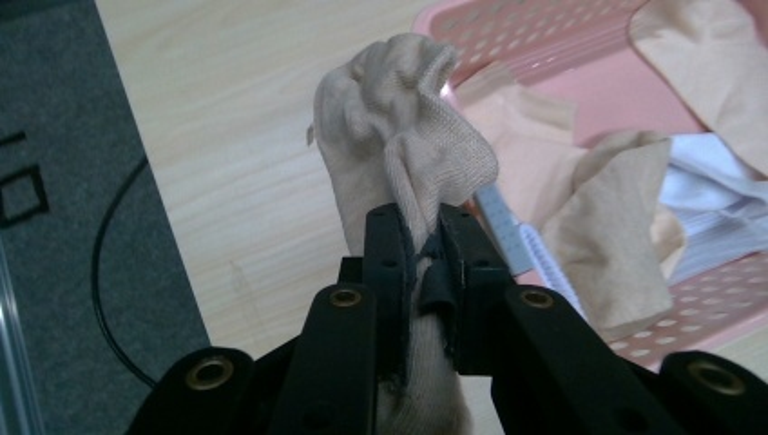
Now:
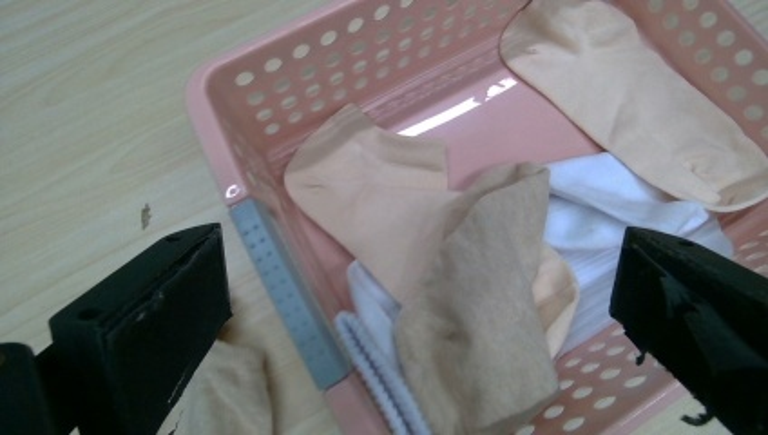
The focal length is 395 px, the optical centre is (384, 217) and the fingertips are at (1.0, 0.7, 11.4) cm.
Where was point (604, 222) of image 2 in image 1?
[710, 188]
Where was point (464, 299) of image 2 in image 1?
[603, 230]
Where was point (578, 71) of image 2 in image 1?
[696, 58]
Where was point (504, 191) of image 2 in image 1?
[637, 150]
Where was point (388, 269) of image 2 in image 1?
[522, 204]
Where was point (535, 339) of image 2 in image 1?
[655, 268]
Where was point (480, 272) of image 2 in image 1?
[617, 211]
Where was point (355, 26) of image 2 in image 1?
out of view
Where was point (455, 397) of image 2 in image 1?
[585, 305]
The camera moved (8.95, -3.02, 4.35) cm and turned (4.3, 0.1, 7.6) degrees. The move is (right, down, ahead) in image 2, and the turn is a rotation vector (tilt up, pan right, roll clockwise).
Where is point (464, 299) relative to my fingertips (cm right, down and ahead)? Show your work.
In image 1: (603, 230)
Lens distortion: small
Corrected for the turn = (603, 230) rotated by (-4.3, -0.1, -7.6) degrees = (604, 231)
Disparity in x = 604 - 464 = 140 px
Pixels from centre = 604 - 384 = 220 px
Depth = (focal length * move right - pixels from centre * move ahead) / disparity = (395 * 8.95 - 220 * 4.35) / 140 = (3535.25 - 957) / 140 = 2578.25 / 140 = 18.4 cm
Right of the camera = (x - centre x) * depth / focal length = (464 - 384) * 18.4 / 395 = 3.7 cm
Down from the camera = (y - centre y) * depth / focal length = (299 - 217) * 18.4 / 395 = 3.8 cm
From the fingertips = (right, down, depth) - fingertips = (3.7, 3.8, 18.4) - (1.0, 0.7, 11.4) = (2.7, 3.1, 7.0) cm
Between the fingers? no
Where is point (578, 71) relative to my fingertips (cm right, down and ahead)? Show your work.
In image 1: (696, 58)
Lens distortion: small
Corrected for the turn = (696, 58) rotated by (-4.3, -0.1, -7.6) degrees = (664, 54)
Disparity in x = 664 - 578 = 86 px
Pixels from centre = 664 - 384 = 280 px
Depth = (focal length * move right - pixels from centre * move ahead) / disparity = (395 * 8.95 - 280 * 4.35) / 86 = (3535.25 - 1218) / 86 = 2317.25 / 86 = 26.9 cm
Right of the camera: about 13.4 cm
Down from the camera: about -10.1 cm
From the fingertips = (right, down, depth) - fingertips = (13.4, -10.1, 26.9) - (1.0, 0.7, 11.4) = (12.4, -10.8, 15.5) cm
Between the fingers? no
